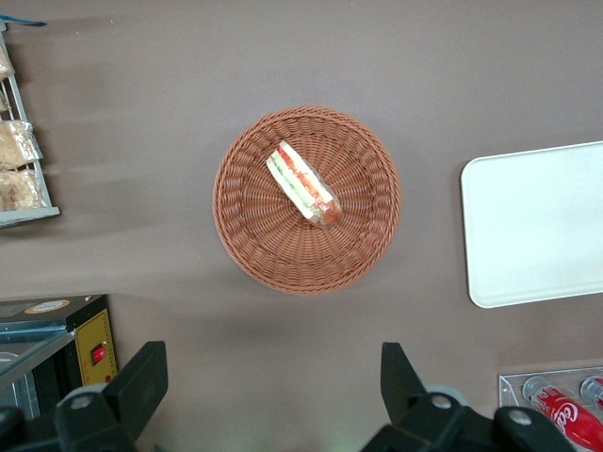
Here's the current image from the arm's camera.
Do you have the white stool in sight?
No.
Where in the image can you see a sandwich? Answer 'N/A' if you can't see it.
302,183
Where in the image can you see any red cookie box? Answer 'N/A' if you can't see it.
N/A
